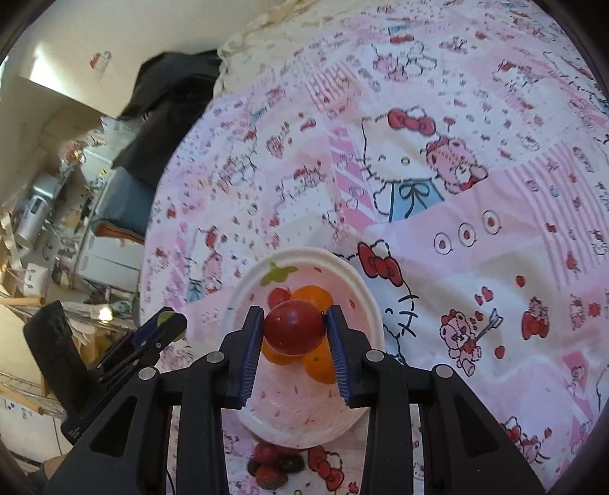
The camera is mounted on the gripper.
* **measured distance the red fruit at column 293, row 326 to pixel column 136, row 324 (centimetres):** 174.4
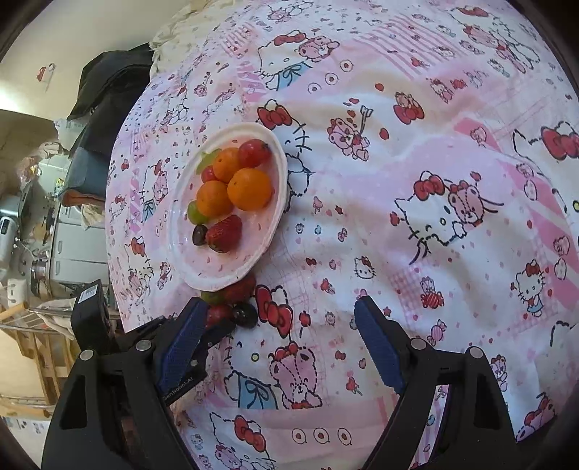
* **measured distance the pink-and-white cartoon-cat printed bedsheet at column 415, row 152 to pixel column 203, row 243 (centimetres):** 24.6
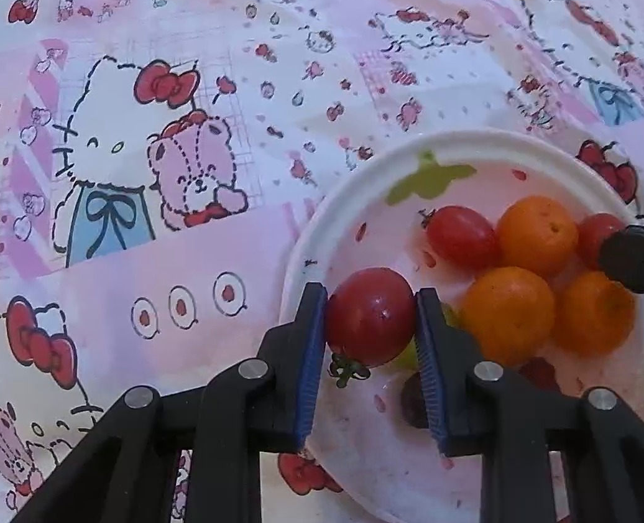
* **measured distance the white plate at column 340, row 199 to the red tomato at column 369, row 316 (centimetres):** 7.3
